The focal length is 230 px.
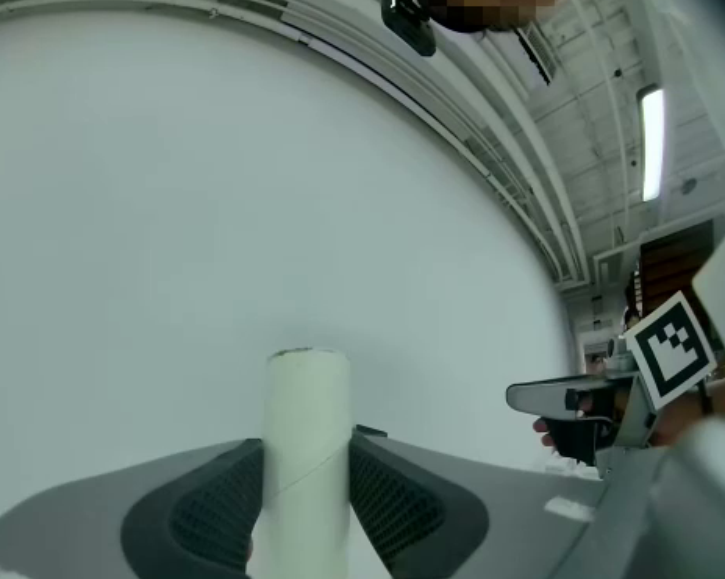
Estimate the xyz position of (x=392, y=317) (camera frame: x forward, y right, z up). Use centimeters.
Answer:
(57.7, 7.5, -6.7)

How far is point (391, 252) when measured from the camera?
0.652 m

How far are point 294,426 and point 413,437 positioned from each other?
0.543 m

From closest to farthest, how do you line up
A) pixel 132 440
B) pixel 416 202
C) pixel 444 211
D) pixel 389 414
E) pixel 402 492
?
pixel 402 492, pixel 132 440, pixel 389 414, pixel 416 202, pixel 444 211

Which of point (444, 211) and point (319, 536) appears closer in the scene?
point (319, 536)

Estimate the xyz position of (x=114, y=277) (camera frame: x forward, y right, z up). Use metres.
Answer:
(0.240, -0.372, 0.034)

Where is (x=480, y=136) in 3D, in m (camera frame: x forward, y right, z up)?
(1.428, 0.805, 1.008)

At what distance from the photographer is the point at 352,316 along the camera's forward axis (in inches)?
19.67

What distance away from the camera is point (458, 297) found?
0.827m

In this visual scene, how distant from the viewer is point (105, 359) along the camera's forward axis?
0.200 meters

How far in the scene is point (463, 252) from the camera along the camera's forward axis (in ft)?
3.215

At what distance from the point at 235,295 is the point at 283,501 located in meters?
0.346

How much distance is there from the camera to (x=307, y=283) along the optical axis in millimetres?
455

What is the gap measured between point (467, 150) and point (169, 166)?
1.602m

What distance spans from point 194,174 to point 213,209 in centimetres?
9.7

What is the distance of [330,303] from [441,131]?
53.18 inches

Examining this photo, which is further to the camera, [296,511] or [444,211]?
[444,211]

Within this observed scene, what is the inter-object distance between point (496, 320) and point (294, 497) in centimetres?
112.8

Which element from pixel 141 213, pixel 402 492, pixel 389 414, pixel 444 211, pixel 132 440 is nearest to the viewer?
pixel 402 492

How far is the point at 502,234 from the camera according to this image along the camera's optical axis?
1.548 meters

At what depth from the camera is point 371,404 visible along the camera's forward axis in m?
0.465

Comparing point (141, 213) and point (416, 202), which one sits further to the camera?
point (416, 202)

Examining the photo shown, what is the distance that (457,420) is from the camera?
2.127ft
